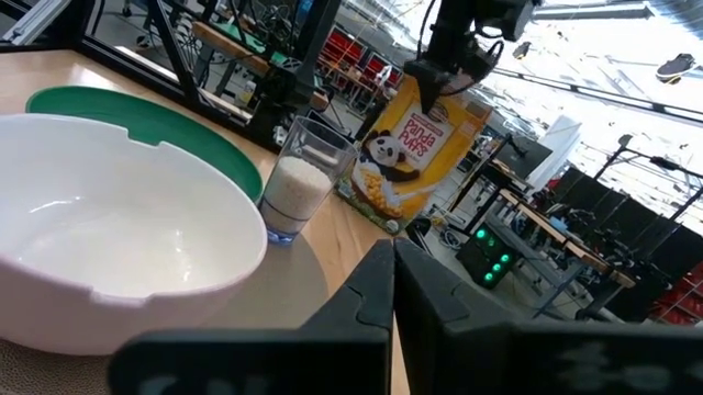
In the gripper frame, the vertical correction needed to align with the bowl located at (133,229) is 7.1 cm down.
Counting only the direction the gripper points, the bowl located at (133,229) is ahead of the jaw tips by 16.5 cm.
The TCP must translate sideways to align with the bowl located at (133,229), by 19.1 cm left.
